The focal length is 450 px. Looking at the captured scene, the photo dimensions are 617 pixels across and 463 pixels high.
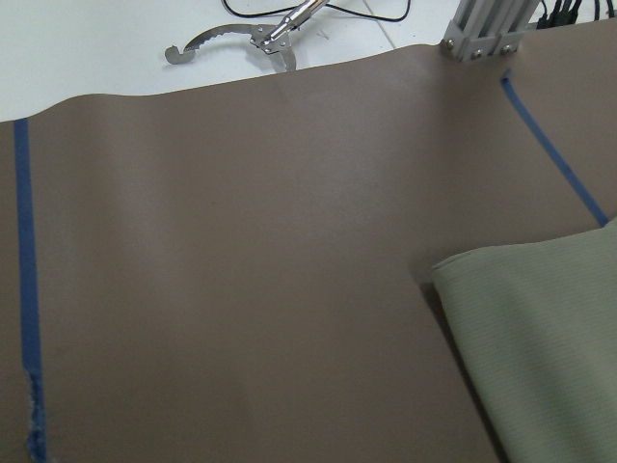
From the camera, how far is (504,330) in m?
0.29

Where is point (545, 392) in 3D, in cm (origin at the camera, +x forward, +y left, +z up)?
(26.8, -14.2, -9.5)

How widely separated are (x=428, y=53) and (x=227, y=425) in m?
0.36

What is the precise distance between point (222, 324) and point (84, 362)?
0.08 metres

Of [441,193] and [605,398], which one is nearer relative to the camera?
[605,398]

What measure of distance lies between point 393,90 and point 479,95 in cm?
7.7

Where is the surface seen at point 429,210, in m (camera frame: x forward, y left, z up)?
(0.330, -0.089, 0.017)

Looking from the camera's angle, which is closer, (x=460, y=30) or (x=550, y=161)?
(x=550, y=161)

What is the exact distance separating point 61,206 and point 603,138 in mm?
433

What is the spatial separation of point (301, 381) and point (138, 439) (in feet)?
0.30

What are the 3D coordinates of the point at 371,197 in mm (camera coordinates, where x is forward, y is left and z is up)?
(332, -46, 27)

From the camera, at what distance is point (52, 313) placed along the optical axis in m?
0.27

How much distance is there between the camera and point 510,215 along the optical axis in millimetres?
334

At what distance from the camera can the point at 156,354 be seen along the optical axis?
0.26m

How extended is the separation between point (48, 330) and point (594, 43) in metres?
0.54

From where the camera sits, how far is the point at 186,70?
1.742 feet

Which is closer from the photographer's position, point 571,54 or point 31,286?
point 31,286

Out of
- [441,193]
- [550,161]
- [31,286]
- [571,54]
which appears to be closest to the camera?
[31,286]

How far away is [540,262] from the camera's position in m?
0.31

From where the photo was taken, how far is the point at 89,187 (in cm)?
31.4

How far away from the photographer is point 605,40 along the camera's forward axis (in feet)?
1.49

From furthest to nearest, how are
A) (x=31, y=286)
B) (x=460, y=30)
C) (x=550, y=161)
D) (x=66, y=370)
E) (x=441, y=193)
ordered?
1. (x=460, y=30)
2. (x=550, y=161)
3. (x=441, y=193)
4. (x=31, y=286)
5. (x=66, y=370)

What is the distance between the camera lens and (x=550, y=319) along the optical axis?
11.53 inches
